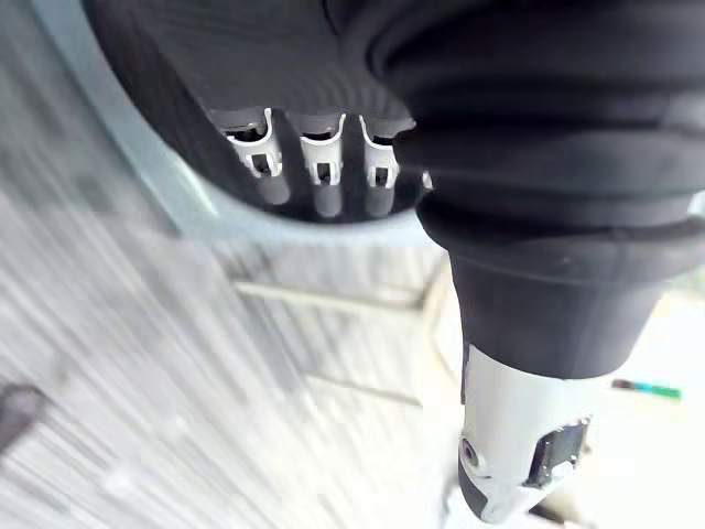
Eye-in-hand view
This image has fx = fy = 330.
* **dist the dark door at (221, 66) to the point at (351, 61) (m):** 0.04
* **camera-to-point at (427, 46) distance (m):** 0.05
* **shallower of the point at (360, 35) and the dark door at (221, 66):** point at (360, 35)
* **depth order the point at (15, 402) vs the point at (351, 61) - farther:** point at (15, 402)
